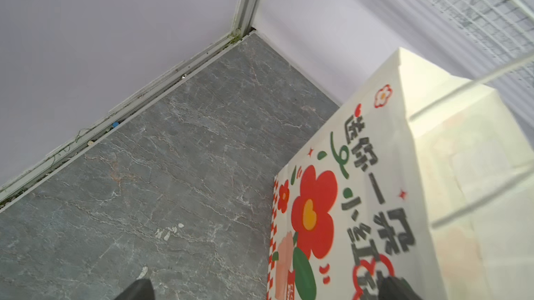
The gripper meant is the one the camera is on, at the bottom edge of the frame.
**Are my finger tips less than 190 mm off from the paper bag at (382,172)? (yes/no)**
yes

